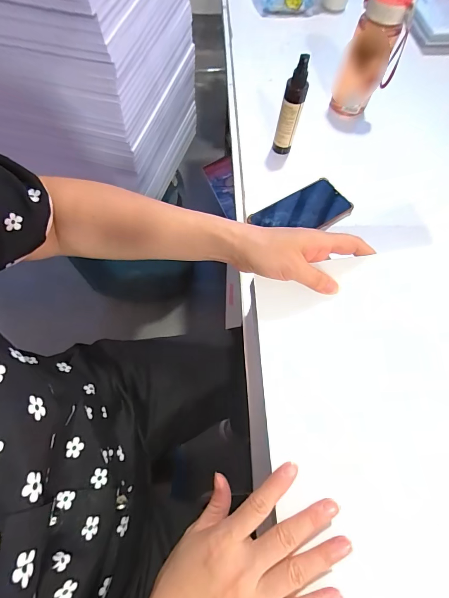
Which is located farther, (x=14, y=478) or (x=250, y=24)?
(x=250, y=24)

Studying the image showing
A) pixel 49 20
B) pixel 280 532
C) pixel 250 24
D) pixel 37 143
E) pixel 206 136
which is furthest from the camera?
pixel 206 136

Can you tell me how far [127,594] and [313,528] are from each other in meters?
0.240

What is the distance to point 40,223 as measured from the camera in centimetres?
29.2

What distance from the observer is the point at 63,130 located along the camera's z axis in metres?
0.518

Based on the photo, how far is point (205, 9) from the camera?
1980 mm

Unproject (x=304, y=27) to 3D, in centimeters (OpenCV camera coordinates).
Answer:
(21.4, -72.5, 79.7)

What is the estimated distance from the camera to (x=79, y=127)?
50.1cm

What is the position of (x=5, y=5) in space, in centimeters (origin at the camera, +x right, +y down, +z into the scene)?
(-25.5, -34.4, 35.8)

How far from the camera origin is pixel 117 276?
1074 mm

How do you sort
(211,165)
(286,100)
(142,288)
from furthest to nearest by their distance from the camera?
(211,165) → (142,288) → (286,100)

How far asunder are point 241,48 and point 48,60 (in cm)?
65.0

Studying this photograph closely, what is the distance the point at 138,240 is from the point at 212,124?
1525 millimetres

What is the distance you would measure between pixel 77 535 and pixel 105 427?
0.107 metres

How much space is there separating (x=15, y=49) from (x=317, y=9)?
2.764 feet

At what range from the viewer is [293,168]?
1160 millimetres

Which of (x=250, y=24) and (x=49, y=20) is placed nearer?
(x=49, y=20)

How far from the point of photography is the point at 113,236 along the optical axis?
331 millimetres

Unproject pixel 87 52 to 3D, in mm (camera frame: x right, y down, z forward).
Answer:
(-174, -314, 388)

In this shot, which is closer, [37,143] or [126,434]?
[126,434]

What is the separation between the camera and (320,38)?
81.3 cm

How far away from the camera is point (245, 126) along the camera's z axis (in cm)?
109.7

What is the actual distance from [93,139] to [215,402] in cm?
46.8
